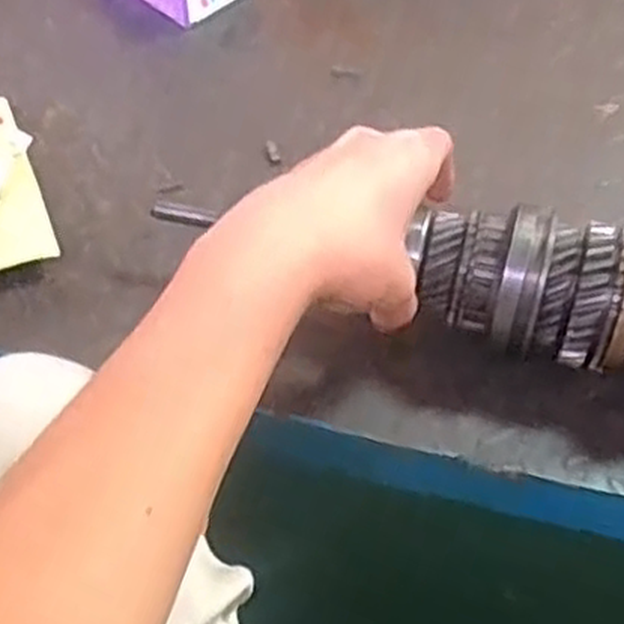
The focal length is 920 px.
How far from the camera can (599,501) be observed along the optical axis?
0.422 metres

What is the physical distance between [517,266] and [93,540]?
226mm

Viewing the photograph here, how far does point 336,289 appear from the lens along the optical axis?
355 mm

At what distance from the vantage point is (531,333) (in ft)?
1.383

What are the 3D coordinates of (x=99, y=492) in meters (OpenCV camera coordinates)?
(-0.065, 0.056, 0.279)

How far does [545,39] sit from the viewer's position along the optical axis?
2.047 feet

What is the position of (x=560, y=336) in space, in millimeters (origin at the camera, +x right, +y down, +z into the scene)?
(111, 11, 423)

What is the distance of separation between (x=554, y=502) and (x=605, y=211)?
0.180 m

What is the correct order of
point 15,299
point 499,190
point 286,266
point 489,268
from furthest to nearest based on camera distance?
point 499,190, point 15,299, point 489,268, point 286,266

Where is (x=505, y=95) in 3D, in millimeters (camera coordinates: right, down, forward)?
(120, -134, 591)

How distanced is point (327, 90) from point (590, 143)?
16.2cm

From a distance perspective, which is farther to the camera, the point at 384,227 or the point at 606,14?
the point at 606,14

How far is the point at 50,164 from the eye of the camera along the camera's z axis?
539 millimetres

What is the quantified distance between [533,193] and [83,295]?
10.12 inches

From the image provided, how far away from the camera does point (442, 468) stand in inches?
16.88

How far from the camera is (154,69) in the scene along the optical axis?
0.594 m

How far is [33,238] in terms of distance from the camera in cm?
49.4

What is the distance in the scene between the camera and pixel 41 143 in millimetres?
550

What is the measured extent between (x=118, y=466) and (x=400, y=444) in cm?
17.9

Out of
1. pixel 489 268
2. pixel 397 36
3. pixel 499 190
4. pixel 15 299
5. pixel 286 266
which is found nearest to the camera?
pixel 286 266

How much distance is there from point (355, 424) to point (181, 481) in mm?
154

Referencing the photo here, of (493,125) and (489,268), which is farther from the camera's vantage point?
(493,125)

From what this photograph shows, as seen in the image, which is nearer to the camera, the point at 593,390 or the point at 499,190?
the point at 593,390
